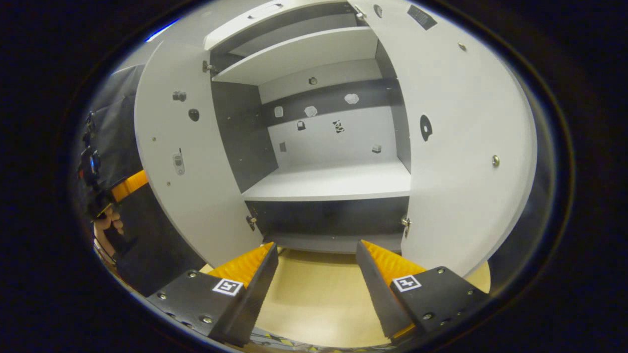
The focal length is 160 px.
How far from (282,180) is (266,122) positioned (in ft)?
0.976

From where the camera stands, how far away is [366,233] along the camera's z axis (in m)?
0.500

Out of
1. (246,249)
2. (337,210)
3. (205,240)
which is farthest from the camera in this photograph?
(337,210)

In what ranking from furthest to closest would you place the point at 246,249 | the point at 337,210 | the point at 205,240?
the point at 337,210 > the point at 246,249 > the point at 205,240

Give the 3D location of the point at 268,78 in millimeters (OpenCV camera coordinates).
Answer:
(-181, -444, 504)

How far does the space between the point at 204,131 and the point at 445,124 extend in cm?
51.0

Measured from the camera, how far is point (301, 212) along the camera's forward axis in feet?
2.166

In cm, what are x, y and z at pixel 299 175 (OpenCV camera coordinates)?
(-5.3, -0.5, 56.3)

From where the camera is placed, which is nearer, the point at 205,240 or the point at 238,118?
the point at 205,240

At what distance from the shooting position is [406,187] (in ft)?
1.105

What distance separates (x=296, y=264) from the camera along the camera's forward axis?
0.539 metres

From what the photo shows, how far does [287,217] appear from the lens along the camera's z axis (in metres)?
0.673

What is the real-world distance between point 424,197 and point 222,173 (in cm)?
50.0

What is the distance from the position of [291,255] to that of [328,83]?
0.782 m

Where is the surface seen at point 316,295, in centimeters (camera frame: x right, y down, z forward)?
(1.0, 45.7, 39.4)

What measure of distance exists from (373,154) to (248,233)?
21.63 inches

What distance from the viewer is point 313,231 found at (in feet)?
1.870

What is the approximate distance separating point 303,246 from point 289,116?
556 millimetres

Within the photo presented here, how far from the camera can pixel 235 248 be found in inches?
16.34

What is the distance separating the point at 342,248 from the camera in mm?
473

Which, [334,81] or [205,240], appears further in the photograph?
[334,81]

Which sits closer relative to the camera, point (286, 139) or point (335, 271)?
point (335, 271)

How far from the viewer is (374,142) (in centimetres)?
53.3
